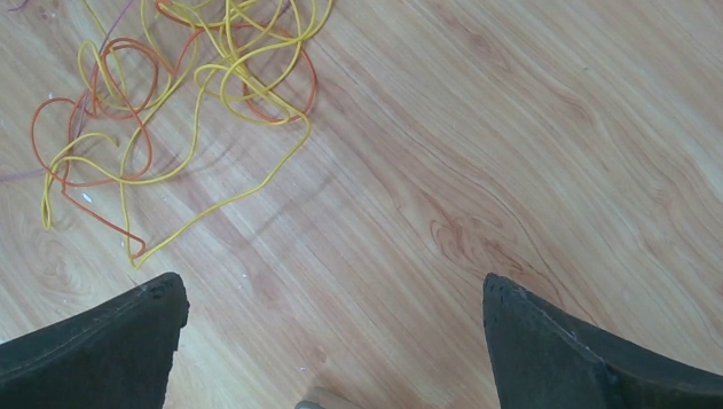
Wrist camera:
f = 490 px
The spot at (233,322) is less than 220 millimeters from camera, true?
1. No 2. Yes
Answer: 1. No
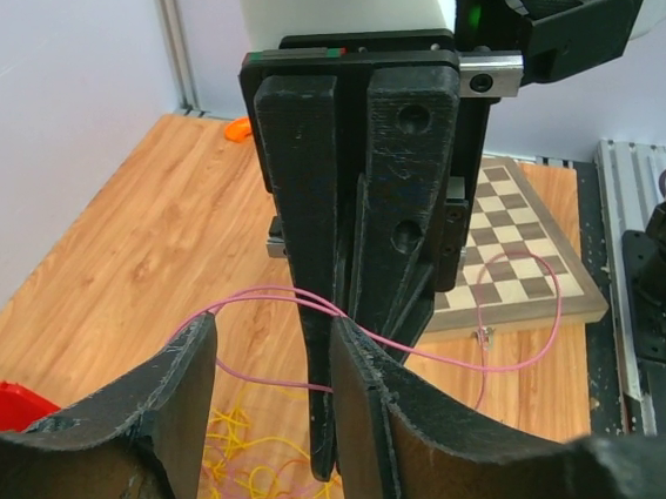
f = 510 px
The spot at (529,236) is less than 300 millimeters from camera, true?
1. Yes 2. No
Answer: 2. No
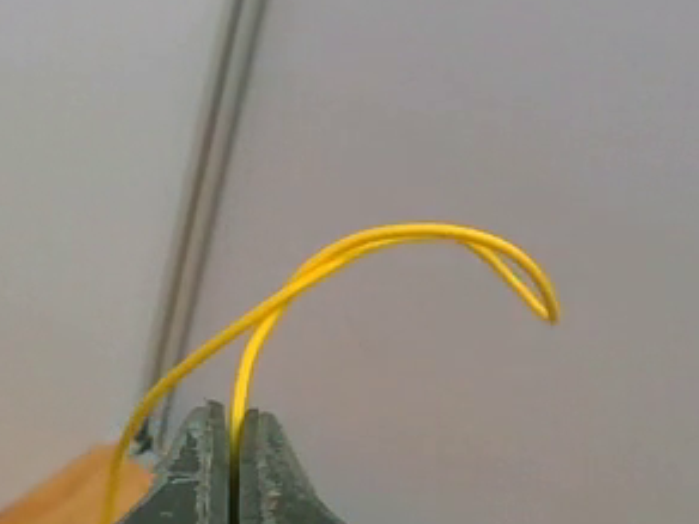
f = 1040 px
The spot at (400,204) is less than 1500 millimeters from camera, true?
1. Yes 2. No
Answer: 1. Yes
